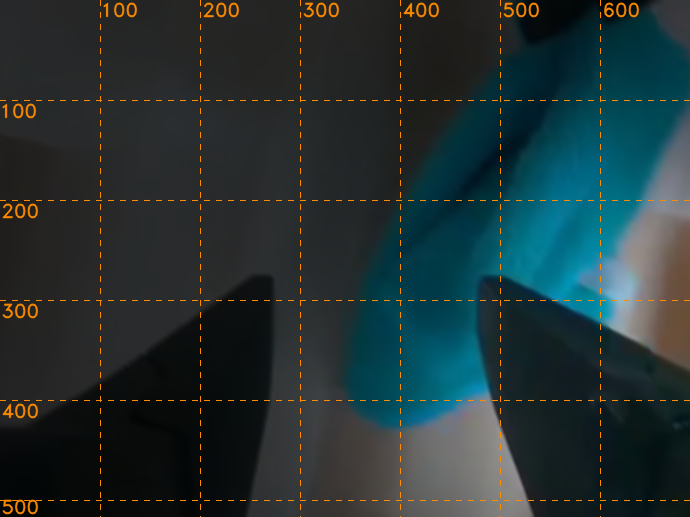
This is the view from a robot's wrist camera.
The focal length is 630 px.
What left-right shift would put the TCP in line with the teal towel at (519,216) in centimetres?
Right by 4 cm

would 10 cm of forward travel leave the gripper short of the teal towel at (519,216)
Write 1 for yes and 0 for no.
0

